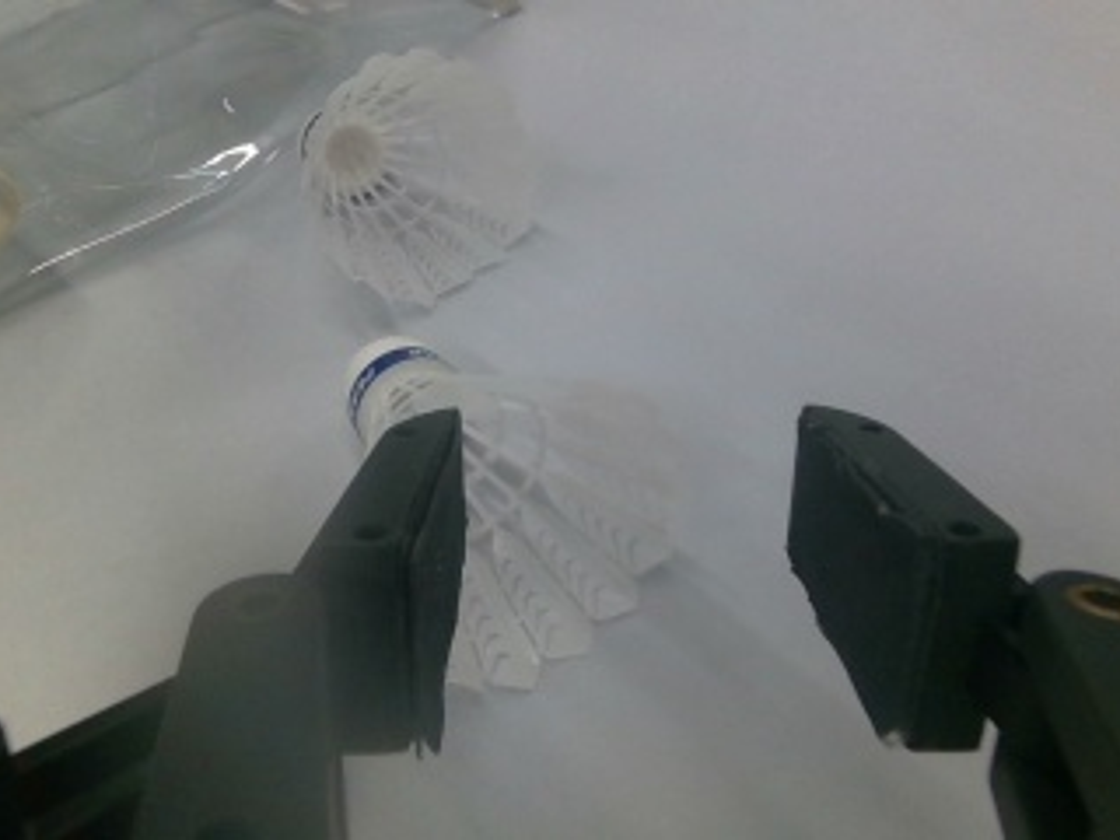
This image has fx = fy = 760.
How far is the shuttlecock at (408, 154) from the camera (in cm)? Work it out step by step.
Actual size ≈ 5.9 cm
Edge pixels: (362, 71), (475, 276)
Size in pixels = sqrt((475 - 362)^2 + (276 - 71)^2) = 234 px
Depth = focal length * actual size / size in pixels = 760 * 5.9 / 234 = 19.2 cm
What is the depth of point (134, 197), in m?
0.261
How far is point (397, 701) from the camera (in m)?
0.072
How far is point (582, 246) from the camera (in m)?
0.212
